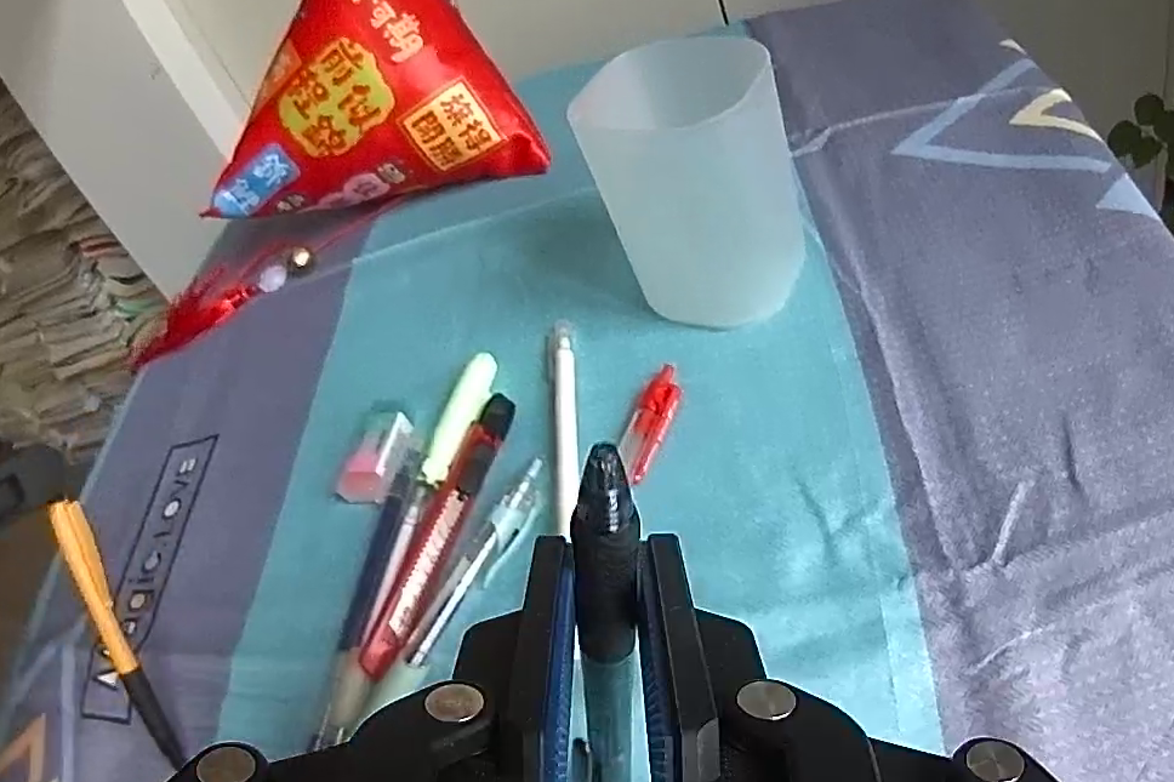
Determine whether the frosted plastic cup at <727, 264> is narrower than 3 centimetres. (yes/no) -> No
